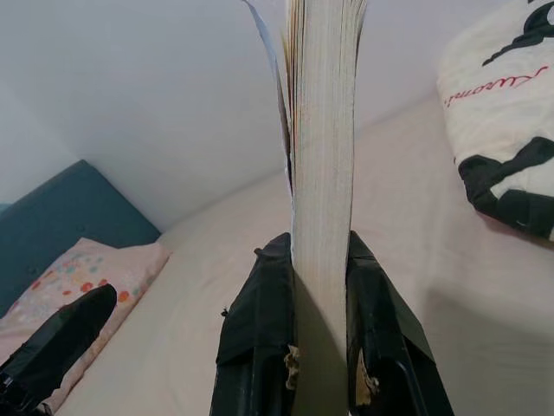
Distance from camera: which is greater, the point at (22, 398) or the point at (328, 232)? Answer: the point at (22, 398)
Distance from camera: which is greater, the point at (80, 343) or the point at (344, 168)? Answer: the point at (80, 343)
Distance from camera: which is greater, the point at (316, 342) or the point at (426, 278)? Answer: the point at (426, 278)
How far away does the point at (352, 402) sit from the point where this was shot? (in cm) Answer: around 6.7 cm
Distance from the point at (352, 402) to the point at (426, 278)? (in cm) Answer: around 36.5 cm
Determine the distance from the point at (80, 343) to the point at (316, 342). (in cm) Answer: around 18.7 cm
If you stretched a string from the point at (328, 232) straight to the point at (344, 168), how long would it be? (in cm) Answer: around 1.6 cm
